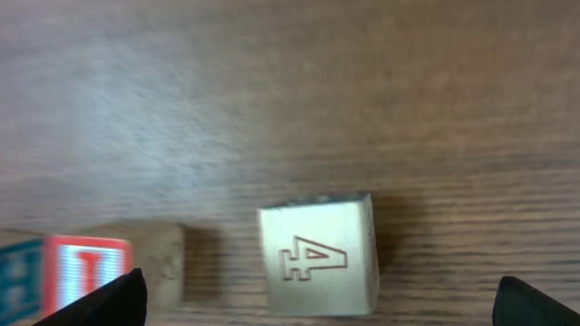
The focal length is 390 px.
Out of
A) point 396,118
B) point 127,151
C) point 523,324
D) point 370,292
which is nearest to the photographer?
point 523,324

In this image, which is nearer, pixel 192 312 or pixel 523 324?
pixel 523 324

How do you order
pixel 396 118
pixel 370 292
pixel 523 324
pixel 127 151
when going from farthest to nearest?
pixel 127 151
pixel 396 118
pixel 370 292
pixel 523 324

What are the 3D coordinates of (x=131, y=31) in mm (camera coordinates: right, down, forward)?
(-63, -53, 160)

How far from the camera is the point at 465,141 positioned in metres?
0.13

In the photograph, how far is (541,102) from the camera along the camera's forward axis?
0.395ft

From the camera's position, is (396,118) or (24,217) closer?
(396,118)

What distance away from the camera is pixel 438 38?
0.13 meters

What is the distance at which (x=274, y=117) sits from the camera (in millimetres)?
144

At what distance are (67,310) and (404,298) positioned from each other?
9.9 centimetres

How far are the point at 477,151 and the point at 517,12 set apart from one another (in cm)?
4.8

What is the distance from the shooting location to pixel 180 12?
0.508 feet

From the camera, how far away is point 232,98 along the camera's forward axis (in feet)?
0.49

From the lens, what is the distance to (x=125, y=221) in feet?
0.53

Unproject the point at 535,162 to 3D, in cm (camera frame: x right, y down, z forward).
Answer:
(8.0, 0.0, 12.1)

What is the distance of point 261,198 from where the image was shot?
0.477ft

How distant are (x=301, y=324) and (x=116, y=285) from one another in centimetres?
7.5

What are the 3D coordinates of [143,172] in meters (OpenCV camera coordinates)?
(-0.057, 0.003, 0.158)

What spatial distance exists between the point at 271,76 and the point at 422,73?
5.4 centimetres

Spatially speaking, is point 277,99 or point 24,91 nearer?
point 277,99

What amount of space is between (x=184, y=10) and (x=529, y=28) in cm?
12.5

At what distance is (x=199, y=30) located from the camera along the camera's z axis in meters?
0.15

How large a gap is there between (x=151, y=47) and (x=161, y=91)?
0.02 metres
